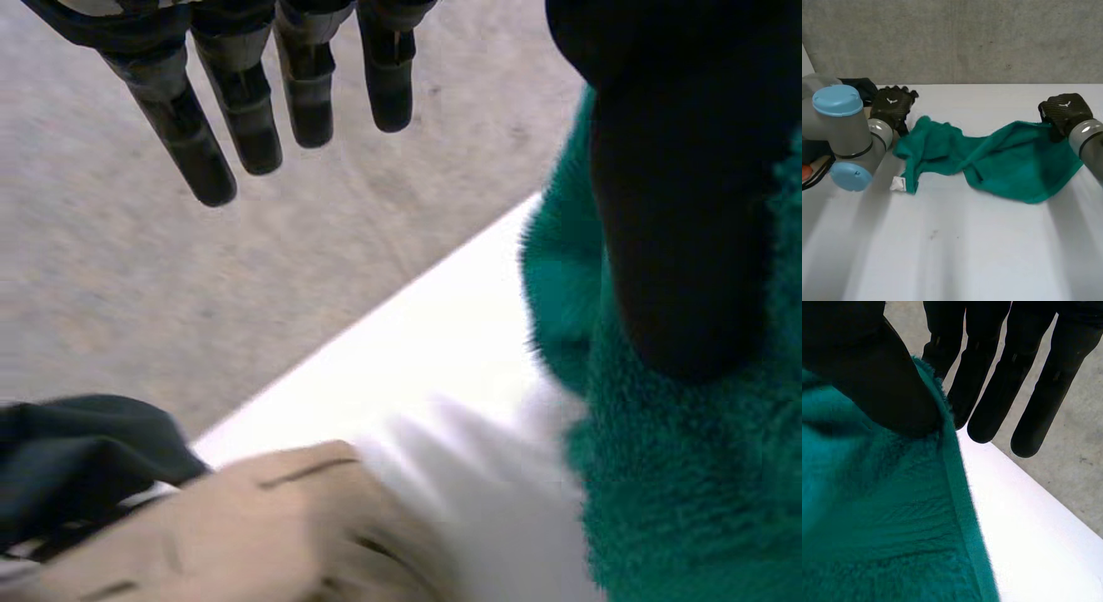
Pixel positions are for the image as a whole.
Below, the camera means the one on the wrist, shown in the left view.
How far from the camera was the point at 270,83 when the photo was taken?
494 mm

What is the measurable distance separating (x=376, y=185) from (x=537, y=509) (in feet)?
1.389

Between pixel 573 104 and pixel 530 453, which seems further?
pixel 573 104

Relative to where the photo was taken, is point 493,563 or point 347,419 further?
point 347,419

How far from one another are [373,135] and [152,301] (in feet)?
0.937

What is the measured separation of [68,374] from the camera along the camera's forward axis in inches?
18.00

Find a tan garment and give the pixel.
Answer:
[290, 528]

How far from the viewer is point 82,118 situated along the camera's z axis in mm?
438

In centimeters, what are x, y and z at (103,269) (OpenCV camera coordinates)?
(-28.0, -3.4, 45.8)

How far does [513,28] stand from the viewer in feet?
1.929

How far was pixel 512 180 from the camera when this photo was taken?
611 mm

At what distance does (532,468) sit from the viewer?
209 millimetres

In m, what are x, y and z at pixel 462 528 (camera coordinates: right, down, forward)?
(0.025, 0.091, 0.200)

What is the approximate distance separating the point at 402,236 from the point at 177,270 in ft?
0.786

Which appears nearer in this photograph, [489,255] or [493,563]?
[493,563]

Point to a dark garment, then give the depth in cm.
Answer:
(75, 466), 22.2 cm

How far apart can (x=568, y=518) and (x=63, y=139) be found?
19.63 inches

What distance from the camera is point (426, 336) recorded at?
1.315 feet

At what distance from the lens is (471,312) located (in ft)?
1.280
